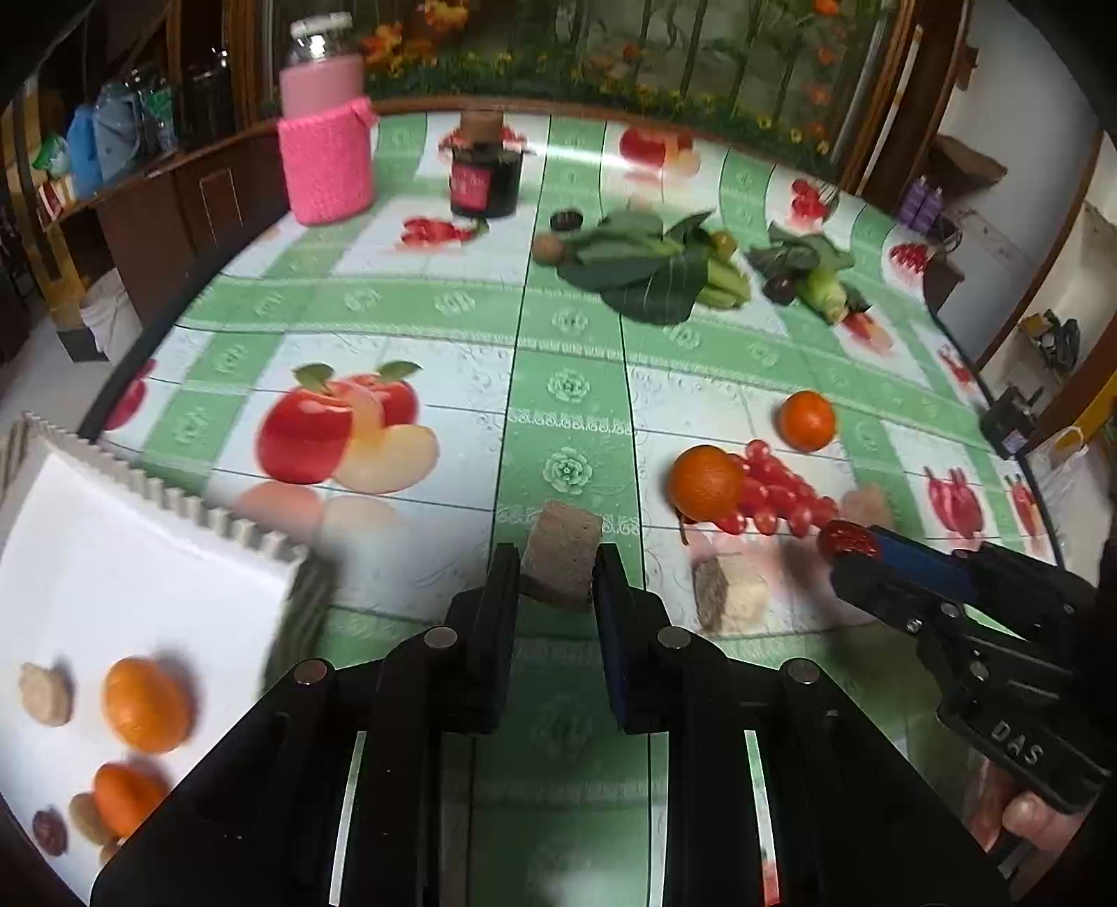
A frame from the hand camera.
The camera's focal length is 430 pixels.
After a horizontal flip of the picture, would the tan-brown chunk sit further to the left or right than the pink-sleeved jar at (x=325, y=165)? Left.
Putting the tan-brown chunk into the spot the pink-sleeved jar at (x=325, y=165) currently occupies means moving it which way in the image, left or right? Left.
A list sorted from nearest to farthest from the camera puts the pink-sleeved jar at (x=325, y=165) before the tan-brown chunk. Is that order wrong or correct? Wrong.
